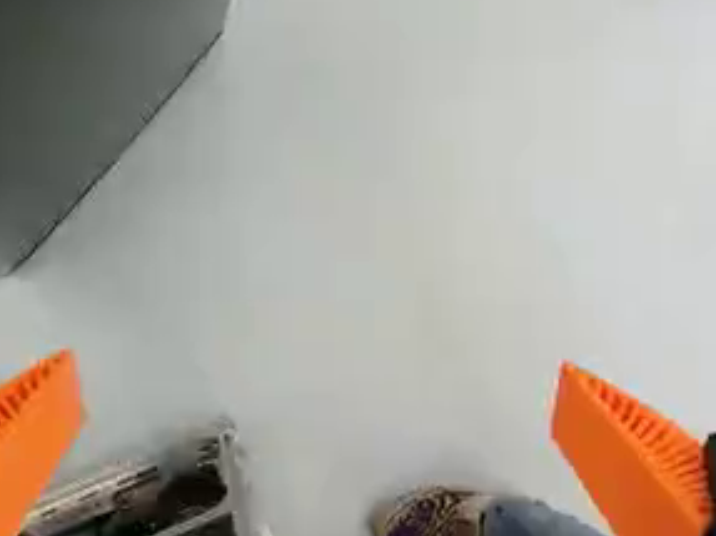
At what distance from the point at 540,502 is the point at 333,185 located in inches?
25.27

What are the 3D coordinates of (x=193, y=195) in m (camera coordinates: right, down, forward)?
(-0.246, -0.107, 0.864)

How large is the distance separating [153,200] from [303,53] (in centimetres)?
31.7

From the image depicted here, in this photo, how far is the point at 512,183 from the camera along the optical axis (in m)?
1.00

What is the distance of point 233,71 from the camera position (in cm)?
86.7

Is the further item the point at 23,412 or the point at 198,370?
the point at 198,370

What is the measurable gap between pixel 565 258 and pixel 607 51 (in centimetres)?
36.5

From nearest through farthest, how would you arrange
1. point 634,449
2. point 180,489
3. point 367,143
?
point 634,449 < point 180,489 < point 367,143

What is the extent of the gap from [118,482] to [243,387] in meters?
0.21

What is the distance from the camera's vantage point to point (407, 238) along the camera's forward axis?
3.152 ft

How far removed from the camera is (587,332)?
3.488 feet

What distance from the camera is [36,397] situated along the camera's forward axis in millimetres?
152

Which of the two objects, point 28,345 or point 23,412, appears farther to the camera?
point 28,345

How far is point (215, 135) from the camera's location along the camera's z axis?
86.7 centimetres

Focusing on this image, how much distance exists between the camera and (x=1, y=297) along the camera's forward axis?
0.80m

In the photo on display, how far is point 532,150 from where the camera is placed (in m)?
1.01

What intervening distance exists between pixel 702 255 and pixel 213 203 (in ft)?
2.88

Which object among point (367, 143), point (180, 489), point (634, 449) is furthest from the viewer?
point (367, 143)

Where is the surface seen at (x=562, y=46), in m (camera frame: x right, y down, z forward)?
(0.342, -0.376, 1.015)

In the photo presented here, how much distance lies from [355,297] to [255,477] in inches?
12.32

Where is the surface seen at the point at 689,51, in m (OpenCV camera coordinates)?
(0.590, -0.390, 1.087)

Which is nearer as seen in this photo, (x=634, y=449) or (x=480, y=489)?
(x=634, y=449)

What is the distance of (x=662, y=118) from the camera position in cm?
107.9
